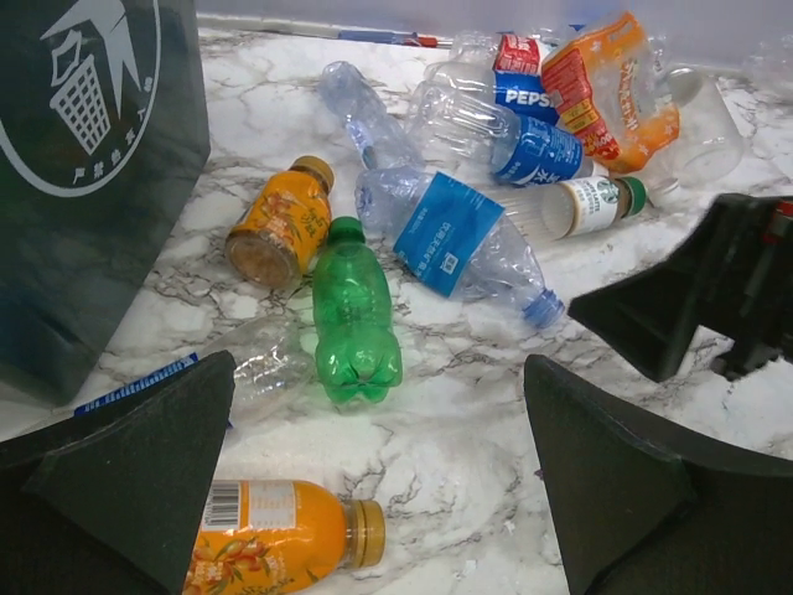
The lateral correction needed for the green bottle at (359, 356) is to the left.
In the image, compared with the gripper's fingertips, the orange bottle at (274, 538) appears lower.
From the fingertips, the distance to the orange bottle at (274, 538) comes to 0.172 m.
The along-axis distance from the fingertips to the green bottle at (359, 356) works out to 0.097 m.
